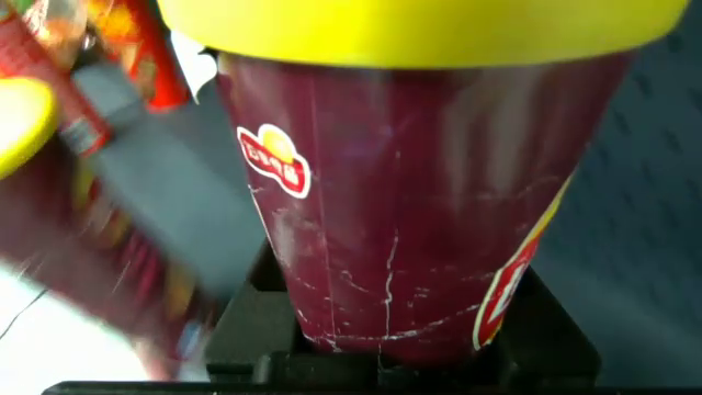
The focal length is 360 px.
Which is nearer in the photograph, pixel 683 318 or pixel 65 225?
pixel 65 225

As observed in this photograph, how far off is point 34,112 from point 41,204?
32 millimetres

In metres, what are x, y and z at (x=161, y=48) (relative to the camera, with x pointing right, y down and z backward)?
(-0.232, -0.187, -0.447)

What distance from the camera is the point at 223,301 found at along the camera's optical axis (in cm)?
30.2

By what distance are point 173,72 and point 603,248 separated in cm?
51.1

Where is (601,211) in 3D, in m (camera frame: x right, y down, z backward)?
(0.180, 0.009, -0.253)

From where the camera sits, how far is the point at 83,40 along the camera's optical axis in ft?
1.983

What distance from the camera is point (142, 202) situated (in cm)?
39.1

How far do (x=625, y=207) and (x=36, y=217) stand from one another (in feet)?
1.039

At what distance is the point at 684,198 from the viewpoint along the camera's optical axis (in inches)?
8.30

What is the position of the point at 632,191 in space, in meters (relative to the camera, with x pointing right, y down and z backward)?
(0.183, -0.005, -0.230)

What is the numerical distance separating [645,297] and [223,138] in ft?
1.479

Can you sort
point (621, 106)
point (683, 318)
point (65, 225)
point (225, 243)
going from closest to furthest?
point (65, 225)
point (621, 106)
point (683, 318)
point (225, 243)

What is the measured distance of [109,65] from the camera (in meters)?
0.636

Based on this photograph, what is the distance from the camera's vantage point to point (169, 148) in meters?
0.453

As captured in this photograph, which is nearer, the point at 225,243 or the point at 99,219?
the point at 99,219

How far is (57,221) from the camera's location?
0.135m

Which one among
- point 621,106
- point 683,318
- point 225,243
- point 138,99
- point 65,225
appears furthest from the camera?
point 138,99

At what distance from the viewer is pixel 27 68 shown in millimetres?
376

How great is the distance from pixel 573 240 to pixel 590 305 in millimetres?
51

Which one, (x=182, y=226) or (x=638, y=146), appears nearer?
(x=638, y=146)

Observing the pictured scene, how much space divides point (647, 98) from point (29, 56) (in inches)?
21.01

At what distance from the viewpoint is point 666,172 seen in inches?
8.27
